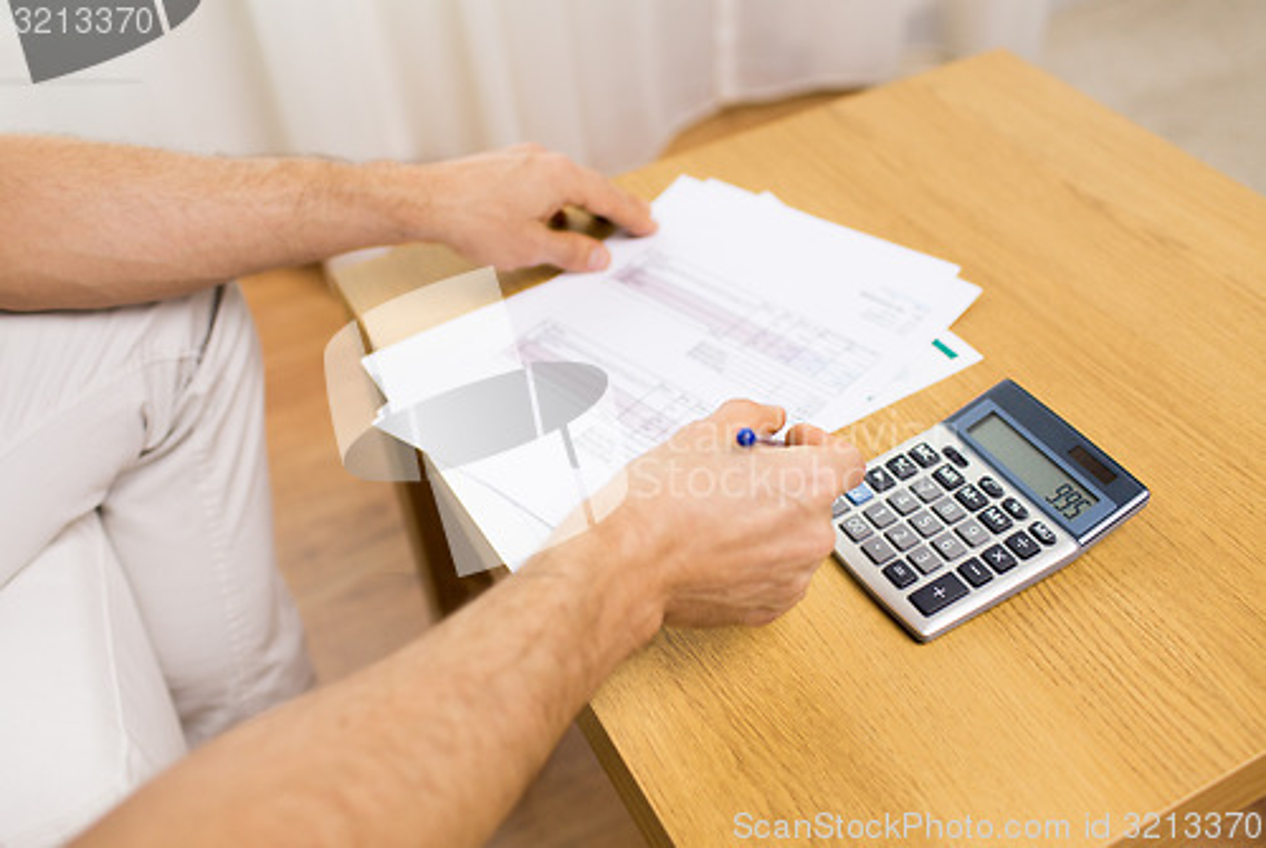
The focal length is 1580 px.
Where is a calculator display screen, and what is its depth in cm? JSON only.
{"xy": [1031, 467], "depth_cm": 70.5}
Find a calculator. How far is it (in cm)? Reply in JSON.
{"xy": [978, 510], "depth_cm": 69.3}
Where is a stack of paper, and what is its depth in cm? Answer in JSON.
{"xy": [692, 345], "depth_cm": 79.0}
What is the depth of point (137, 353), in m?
0.827
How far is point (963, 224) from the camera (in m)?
0.851
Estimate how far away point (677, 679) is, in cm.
66.9
